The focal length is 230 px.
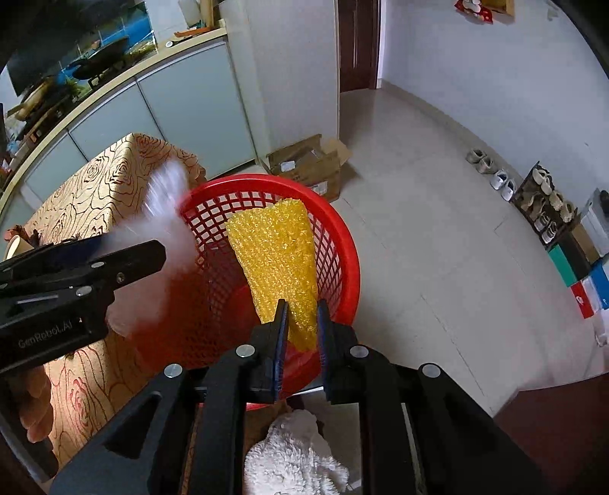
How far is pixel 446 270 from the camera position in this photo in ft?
2.734

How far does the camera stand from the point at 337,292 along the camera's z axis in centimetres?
18.0

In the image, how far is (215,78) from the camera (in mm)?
714

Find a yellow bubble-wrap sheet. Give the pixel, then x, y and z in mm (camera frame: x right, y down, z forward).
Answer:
(278,259), at (-13, 5, 123)

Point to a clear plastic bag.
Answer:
(167, 213)

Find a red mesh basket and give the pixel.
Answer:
(343,244)

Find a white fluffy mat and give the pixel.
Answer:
[293, 457]

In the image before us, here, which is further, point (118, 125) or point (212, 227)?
point (118, 125)

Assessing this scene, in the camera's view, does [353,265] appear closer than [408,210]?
Yes

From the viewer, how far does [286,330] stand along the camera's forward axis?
99 millimetres

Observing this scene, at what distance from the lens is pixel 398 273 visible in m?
0.850

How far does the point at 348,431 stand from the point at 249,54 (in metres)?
1.251

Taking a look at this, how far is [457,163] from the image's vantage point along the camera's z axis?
114.0 cm

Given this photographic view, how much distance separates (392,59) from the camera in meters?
1.385

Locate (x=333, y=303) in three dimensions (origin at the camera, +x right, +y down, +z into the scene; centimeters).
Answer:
(2.5, 4.2, 17.9)

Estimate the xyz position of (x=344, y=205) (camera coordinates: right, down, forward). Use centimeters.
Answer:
(18.8, -20.3, 103.2)

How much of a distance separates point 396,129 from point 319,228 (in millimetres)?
1494

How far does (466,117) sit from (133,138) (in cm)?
185.9

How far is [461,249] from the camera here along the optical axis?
87.2 cm

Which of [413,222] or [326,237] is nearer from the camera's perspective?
[326,237]

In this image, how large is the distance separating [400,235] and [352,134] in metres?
0.757
